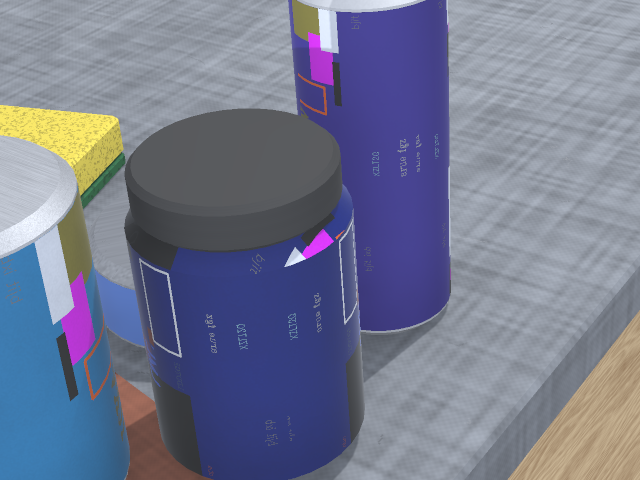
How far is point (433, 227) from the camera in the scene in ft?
1.434

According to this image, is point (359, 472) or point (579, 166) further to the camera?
point (579, 166)

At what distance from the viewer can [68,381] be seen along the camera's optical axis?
352mm

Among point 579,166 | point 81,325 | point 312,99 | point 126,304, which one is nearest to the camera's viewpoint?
point 81,325

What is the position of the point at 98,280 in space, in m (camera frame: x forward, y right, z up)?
(0.454, -0.082, -0.015)

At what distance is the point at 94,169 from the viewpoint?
0.554 m

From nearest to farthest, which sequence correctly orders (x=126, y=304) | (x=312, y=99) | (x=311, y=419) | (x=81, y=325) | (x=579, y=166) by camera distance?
(x=81, y=325) → (x=311, y=419) → (x=312, y=99) → (x=126, y=304) → (x=579, y=166)

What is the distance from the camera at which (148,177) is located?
0.352 meters

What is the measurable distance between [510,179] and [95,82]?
24.3cm

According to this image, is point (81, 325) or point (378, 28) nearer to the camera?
point (81, 325)

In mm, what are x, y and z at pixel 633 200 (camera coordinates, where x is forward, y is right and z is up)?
(526, 134, 17)

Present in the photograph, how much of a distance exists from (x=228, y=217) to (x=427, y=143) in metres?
0.106

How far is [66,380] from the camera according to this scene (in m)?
0.351

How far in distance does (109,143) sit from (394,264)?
0.185 metres

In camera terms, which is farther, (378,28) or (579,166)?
(579,166)

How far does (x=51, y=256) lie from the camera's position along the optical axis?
332mm

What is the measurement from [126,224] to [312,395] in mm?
76

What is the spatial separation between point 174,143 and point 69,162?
17.9cm

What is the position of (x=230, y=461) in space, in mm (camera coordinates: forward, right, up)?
(381, -28, -68)

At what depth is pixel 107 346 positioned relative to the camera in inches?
14.75

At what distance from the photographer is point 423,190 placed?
0.426 metres

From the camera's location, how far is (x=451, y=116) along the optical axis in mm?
603

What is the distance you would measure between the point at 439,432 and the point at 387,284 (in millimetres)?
59
